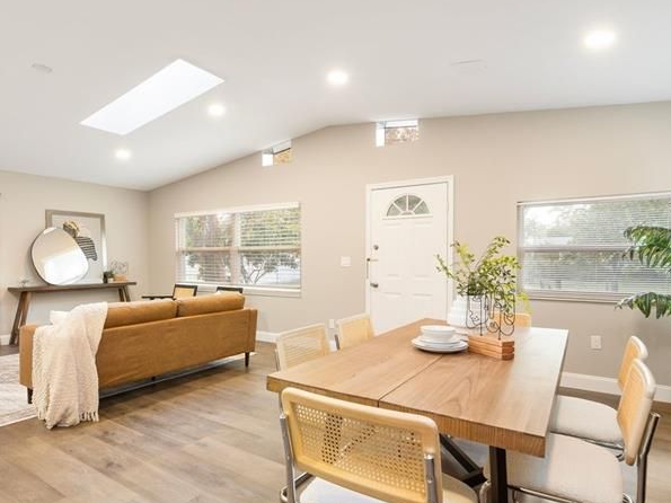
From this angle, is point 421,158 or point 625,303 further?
point 421,158

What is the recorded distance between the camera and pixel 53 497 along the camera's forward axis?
6.16ft

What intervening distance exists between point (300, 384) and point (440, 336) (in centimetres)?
82

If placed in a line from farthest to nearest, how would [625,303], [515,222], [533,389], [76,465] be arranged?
[515,222]
[625,303]
[76,465]
[533,389]

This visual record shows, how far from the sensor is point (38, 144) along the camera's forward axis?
4700 millimetres

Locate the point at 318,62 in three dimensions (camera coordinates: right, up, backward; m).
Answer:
(-0.16, 1.52, -3.43)

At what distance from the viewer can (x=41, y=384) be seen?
9.06 ft

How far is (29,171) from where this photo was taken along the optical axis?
5487 millimetres

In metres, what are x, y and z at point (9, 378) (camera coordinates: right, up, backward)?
(-3.15, -1.23, -3.69)

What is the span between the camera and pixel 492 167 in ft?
13.9

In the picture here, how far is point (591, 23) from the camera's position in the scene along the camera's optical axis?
8.63 ft

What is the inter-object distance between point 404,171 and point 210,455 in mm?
3465

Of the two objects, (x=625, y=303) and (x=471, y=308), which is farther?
(x=625, y=303)

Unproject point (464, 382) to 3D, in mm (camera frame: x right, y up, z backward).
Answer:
(453, -480, -1507)

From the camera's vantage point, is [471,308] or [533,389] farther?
[471,308]

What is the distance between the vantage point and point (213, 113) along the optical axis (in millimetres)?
4431

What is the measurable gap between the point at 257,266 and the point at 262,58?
3134mm

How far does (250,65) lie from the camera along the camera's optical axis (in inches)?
137

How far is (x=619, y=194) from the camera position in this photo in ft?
12.2

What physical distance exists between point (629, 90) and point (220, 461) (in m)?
4.01

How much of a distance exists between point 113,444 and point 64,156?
418 cm

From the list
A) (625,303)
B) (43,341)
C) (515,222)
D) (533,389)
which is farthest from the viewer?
(515,222)

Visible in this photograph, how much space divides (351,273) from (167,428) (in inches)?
111
